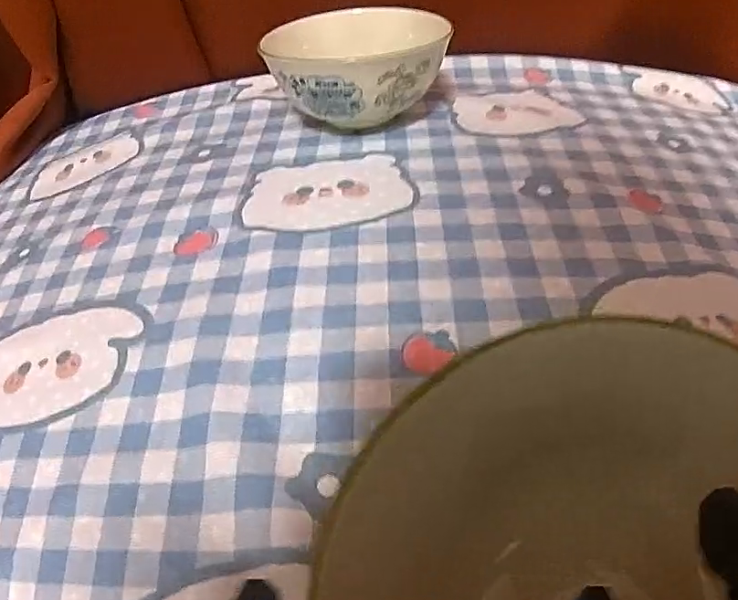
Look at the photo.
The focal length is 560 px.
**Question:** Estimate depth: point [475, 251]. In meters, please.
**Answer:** 0.284m

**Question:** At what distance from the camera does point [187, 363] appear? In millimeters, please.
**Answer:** 247mm

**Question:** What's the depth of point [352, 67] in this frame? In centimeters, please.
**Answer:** 31.4cm

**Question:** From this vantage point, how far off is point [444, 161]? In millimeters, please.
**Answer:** 351mm

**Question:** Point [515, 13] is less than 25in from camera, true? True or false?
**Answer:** true

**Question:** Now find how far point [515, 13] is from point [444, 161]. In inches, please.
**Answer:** 8.4in

